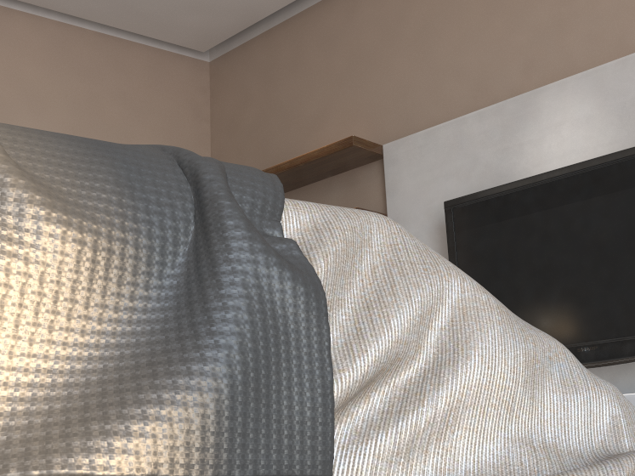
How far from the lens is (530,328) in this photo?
2.12 feet

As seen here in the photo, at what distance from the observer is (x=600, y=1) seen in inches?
108

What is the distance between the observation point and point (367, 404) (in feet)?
1.83

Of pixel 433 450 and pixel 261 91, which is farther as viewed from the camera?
pixel 261 91

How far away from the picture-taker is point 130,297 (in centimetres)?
47

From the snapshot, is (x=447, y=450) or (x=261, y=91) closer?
(x=447, y=450)

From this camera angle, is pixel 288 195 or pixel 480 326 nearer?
pixel 480 326

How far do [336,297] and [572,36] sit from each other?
2577mm

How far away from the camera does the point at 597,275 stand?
2.41 meters

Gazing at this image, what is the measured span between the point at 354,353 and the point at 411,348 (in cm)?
6

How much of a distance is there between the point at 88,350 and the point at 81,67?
3.98 m

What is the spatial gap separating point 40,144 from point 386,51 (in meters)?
3.18

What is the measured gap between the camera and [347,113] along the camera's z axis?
3.68m

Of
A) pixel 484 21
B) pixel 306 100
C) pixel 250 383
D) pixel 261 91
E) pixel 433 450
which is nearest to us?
pixel 250 383

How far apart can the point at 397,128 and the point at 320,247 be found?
9.53ft

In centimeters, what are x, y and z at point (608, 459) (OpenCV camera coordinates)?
(21, 16, 52)

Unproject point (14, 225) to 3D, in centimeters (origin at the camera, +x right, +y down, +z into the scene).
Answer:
(-16, -1, 45)

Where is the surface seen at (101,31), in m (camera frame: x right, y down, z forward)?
(-1.13, -1.10, 4.27)

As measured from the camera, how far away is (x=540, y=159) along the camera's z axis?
9.16 ft

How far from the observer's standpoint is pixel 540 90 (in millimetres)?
2835

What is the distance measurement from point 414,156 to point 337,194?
0.53m

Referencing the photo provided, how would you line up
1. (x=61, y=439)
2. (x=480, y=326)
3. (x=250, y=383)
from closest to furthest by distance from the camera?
(x=61, y=439) → (x=250, y=383) → (x=480, y=326)

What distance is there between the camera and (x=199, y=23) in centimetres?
416
